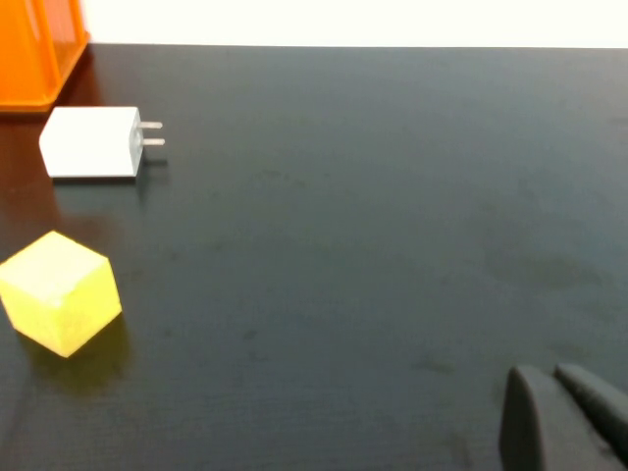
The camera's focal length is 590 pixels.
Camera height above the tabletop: 218 mm
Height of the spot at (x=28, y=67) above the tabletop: 36 mm
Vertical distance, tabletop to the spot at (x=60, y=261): 36 mm
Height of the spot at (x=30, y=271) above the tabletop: 36 mm
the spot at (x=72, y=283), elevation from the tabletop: 35 mm
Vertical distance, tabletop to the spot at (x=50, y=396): 0 mm
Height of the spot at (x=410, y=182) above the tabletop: 0 mm
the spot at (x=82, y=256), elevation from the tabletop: 36 mm
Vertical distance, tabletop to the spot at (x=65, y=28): 37 mm
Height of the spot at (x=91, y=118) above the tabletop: 30 mm
